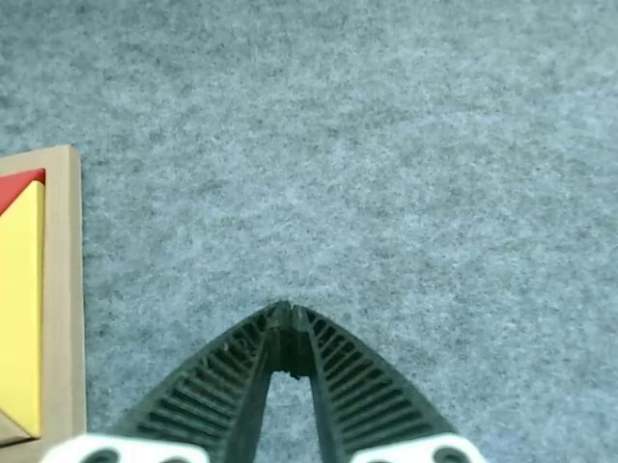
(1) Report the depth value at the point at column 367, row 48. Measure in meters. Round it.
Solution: The depth is 0.20 meters.
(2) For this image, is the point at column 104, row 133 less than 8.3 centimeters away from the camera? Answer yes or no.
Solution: no
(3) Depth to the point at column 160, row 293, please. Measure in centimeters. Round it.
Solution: It's roughly 16 centimeters from the lens.
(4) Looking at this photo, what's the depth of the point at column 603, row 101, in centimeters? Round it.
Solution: It's roughly 18 centimeters from the lens.
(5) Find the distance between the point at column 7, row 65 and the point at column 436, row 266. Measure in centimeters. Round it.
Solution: Just about 22 centimeters.
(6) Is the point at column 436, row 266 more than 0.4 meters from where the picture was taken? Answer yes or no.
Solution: no
